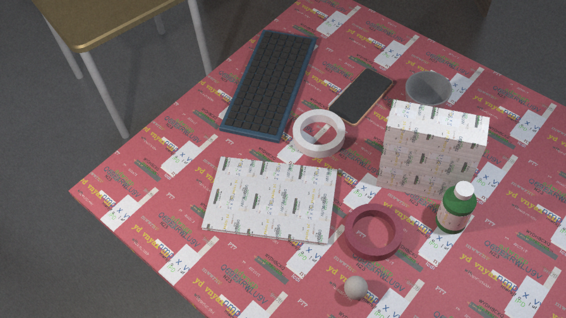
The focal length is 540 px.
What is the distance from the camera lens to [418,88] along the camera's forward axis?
1.116 meters

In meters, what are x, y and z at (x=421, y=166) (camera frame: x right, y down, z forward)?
(0.241, 0.013, 0.948)

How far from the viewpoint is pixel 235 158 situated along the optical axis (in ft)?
3.561

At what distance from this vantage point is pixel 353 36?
127.2 cm

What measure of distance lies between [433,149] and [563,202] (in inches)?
11.94

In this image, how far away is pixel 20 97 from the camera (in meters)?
2.112

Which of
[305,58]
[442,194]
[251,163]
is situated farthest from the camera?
[305,58]

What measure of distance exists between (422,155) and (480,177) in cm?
19.1

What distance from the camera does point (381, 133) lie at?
111.3 centimetres

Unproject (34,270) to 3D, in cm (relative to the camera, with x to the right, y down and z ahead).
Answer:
(-77.7, 35.0, 170.1)

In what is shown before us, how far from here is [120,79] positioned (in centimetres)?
213.6

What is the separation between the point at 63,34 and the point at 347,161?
3.362ft

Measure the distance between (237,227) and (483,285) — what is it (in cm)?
44.0

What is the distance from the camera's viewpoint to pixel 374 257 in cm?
94.5

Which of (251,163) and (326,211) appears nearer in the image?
(326,211)

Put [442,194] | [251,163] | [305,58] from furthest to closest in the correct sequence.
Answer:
[305,58] > [251,163] > [442,194]

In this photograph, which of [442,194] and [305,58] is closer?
[442,194]

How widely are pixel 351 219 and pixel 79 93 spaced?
1.496 metres

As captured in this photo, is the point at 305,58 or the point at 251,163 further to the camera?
the point at 305,58

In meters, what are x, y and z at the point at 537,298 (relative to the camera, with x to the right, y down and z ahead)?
(0.424, 0.232, 0.908)

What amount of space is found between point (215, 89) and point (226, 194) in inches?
11.00

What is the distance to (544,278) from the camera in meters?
0.926

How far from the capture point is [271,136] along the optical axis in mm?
1106
